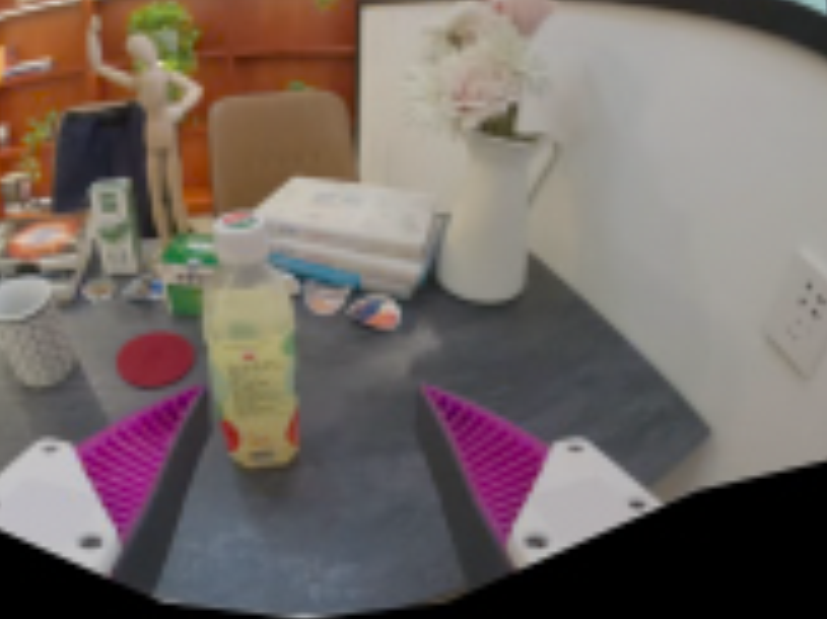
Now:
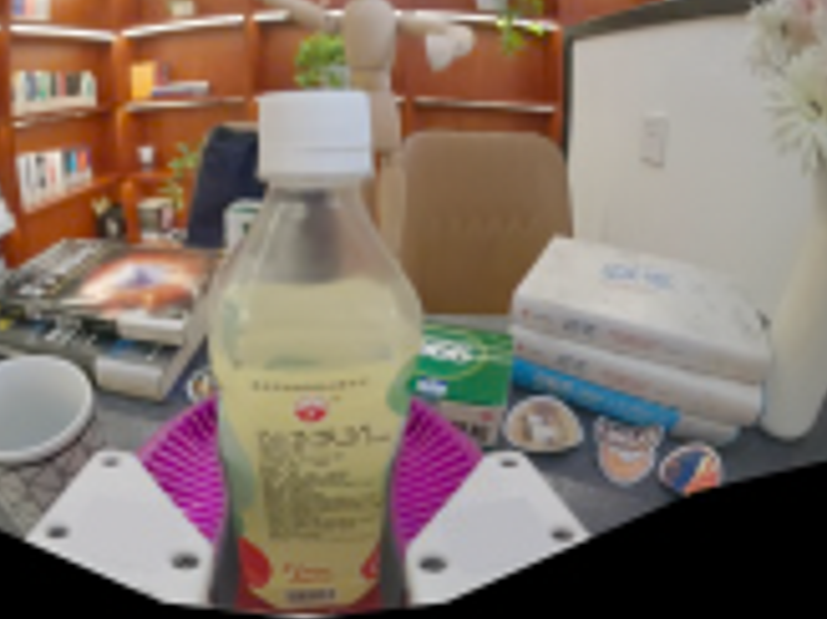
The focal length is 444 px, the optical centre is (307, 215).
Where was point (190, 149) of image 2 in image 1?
[39, 122]
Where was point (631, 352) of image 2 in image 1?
[321, 242]
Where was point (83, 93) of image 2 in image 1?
out of view
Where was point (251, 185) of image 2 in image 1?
[98, 157]
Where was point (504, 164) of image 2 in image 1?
[294, 118]
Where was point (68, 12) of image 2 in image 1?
out of view
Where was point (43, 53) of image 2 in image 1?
out of view
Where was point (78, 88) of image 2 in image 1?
out of view
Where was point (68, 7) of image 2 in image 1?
out of view
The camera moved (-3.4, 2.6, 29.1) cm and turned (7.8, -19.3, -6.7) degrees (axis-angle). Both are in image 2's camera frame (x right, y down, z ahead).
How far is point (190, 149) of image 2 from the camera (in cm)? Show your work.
In image 1: (39, 122)
Lens distortion: too large to triangulate
Depth ≈ 241.0 cm
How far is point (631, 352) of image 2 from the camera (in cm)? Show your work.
In image 1: (321, 242)
Lens distortion: too large to triangulate
Depth ≈ 24.3 cm
